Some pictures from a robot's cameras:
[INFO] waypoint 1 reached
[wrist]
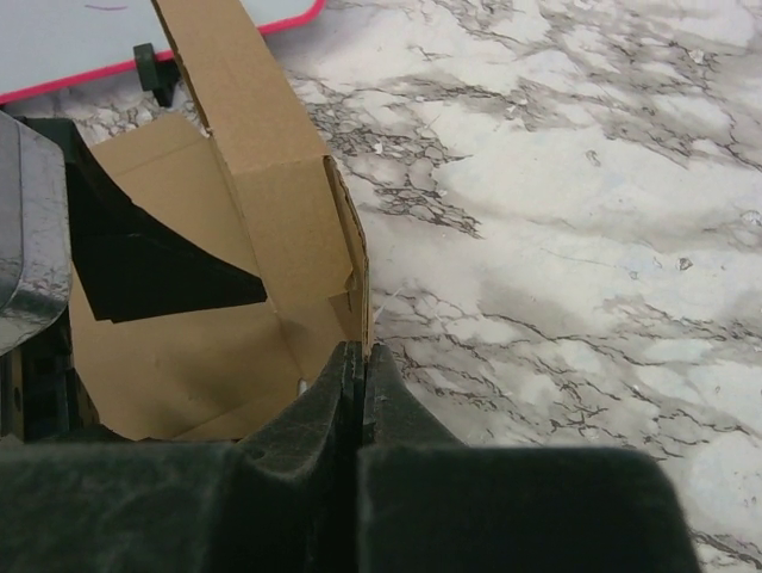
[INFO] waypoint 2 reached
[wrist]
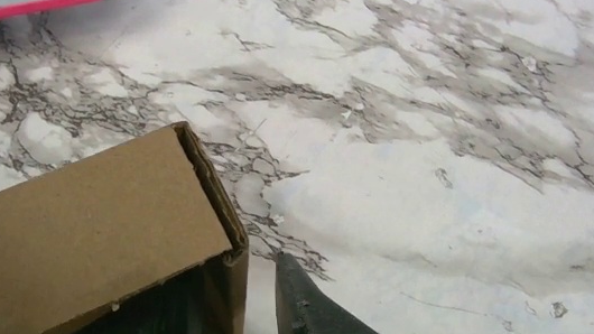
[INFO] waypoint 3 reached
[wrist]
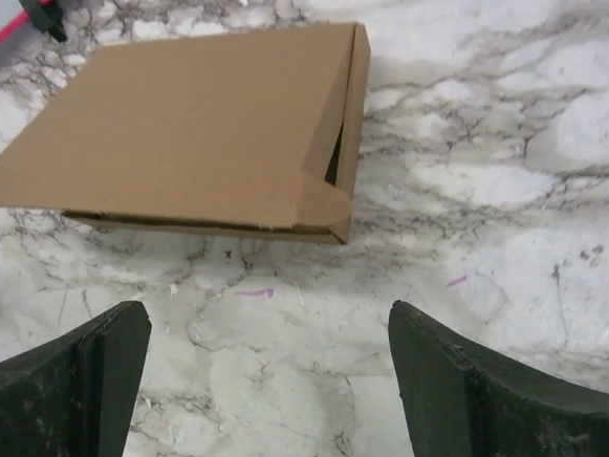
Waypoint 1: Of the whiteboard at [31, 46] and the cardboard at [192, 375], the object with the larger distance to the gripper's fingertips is the whiteboard.
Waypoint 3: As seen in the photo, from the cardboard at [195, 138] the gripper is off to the right.
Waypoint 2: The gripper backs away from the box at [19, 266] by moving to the right.
